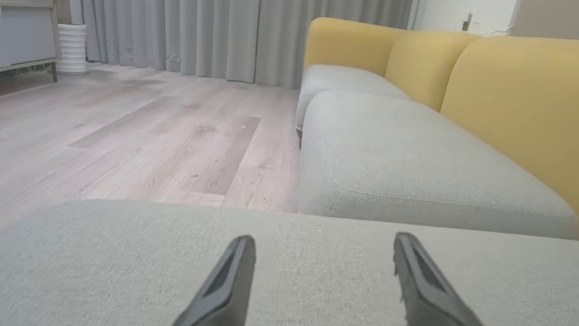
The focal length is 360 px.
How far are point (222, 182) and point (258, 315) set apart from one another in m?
1.170

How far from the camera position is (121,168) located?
1.455 meters

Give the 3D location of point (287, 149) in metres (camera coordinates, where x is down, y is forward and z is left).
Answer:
(-0.070, 1.924, 0.009)

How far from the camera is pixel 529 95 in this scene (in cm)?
100.1

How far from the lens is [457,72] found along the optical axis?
154.7 cm

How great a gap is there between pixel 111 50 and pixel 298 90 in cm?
187.3

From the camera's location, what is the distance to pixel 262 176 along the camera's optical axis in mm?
1531

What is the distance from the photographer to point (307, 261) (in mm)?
349

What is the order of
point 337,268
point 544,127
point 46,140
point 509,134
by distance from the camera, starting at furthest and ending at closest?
1. point 46,140
2. point 509,134
3. point 544,127
4. point 337,268

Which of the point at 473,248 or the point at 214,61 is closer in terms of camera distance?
the point at 473,248

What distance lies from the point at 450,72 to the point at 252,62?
8.126 ft

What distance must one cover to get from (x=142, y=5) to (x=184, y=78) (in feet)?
2.555

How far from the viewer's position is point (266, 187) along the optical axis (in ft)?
4.692

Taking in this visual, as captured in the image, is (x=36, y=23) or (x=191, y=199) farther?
(x=36, y=23)

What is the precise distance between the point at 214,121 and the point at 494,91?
5.068 feet

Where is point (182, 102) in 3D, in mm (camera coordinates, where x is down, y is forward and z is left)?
(-405, 2622, 730)

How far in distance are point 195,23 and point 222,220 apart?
11.971 ft

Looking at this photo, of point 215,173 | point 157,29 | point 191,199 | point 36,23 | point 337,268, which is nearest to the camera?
point 337,268

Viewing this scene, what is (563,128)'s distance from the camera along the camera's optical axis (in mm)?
833

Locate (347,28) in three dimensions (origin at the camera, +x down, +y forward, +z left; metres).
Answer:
(-1.005, 2.816, -0.441)

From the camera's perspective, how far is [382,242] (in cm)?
40.7

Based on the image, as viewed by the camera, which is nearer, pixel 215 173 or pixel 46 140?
pixel 215 173

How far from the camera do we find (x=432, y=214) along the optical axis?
0.645 metres
